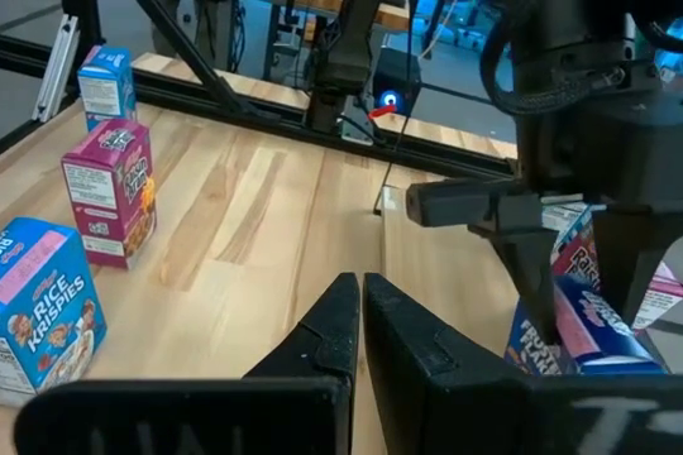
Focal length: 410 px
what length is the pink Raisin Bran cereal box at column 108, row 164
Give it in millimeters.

about 134 millimeters

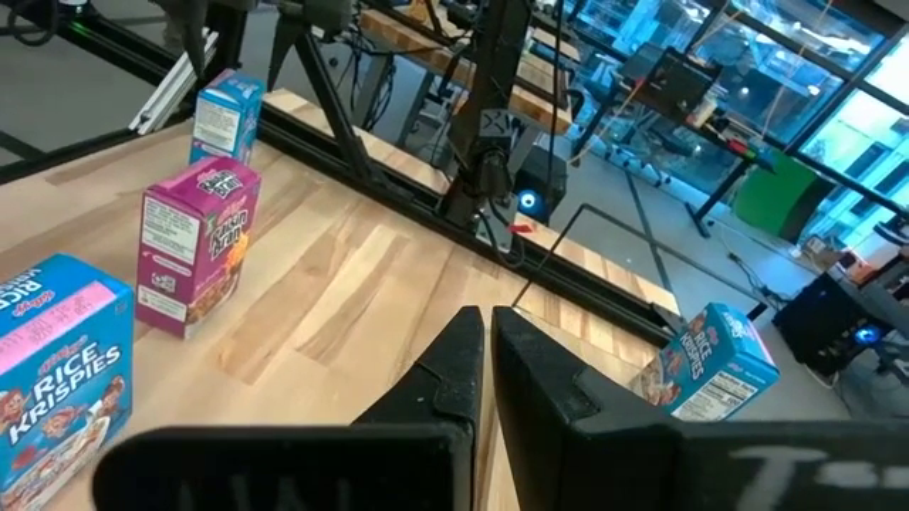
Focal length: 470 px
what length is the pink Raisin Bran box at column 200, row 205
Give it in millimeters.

about 136 millimeters

